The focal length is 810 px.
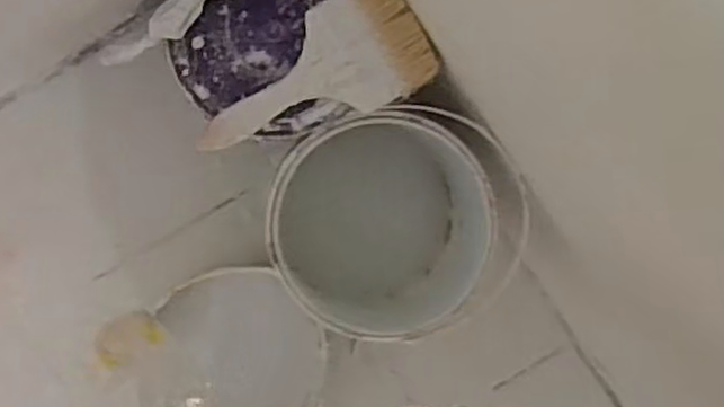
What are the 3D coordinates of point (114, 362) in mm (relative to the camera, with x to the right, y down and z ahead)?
(-168, 107, 547)

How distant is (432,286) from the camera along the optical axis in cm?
80.6

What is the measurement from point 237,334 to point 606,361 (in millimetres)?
382

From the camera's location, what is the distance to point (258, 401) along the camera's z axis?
2.846 feet

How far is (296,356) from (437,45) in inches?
15.15

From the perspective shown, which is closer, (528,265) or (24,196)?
(24,196)

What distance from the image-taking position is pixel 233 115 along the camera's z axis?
64.9 centimetres

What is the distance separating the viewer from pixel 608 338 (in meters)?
0.879

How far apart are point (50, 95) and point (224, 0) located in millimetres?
271

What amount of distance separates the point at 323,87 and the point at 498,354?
0.390m

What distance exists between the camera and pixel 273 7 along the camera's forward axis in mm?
652

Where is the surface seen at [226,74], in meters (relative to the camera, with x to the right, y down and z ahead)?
(-0.111, -0.105, 0.650)

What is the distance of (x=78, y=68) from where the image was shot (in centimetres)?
79.9

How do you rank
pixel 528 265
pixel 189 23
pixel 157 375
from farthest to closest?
pixel 528 265 > pixel 157 375 > pixel 189 23

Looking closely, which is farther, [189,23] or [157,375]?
[157,375]

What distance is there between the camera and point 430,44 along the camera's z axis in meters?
0.654

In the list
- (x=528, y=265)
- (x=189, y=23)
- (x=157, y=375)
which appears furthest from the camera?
(x=528, y=265)

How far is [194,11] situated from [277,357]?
15.76 inches

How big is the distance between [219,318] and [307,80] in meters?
0.312

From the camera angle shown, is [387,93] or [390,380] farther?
[390,380]

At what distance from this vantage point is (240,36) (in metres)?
0.648

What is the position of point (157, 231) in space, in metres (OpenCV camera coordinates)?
(-0.216, 0.029, 0.838)

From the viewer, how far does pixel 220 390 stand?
85.1cm
